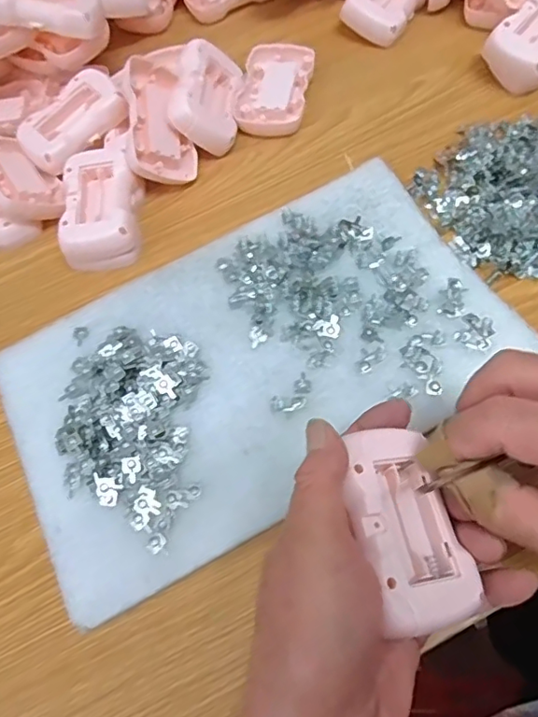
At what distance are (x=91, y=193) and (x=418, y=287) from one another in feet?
0.80

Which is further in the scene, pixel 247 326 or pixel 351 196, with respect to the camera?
pixel 351 196

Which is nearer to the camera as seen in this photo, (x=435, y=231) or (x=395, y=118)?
(x=435, y=231)

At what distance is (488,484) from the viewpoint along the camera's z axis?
0.735ft

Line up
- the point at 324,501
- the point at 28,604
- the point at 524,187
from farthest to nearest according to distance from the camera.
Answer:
the point at 524,187 → the point at 28,604 → the point at 324,501

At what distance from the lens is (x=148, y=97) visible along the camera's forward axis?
15.94 inches

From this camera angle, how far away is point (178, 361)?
345 millimetres

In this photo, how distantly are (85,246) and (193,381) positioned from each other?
12.3 centimetres

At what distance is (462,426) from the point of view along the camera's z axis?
222mm

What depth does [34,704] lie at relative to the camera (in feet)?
0.94

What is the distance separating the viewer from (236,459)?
0.32 metres

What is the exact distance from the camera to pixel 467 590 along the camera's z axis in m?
0.23

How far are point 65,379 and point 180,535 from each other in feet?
0.42

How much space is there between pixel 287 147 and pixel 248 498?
0.28 metres

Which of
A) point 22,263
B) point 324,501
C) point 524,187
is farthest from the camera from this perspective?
point 22,263

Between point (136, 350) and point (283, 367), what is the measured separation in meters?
0.09

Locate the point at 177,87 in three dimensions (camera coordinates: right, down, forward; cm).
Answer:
(-6.9, -20.6, 41.6)

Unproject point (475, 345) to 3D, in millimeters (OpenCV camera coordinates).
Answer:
(126, -8, 333)

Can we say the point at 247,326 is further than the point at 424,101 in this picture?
No

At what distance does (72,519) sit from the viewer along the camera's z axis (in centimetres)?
31.1

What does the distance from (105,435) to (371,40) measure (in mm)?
390

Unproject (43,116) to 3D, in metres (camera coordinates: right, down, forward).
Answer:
(-0.176, -0.189, 0.428)

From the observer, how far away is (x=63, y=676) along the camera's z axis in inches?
11.31
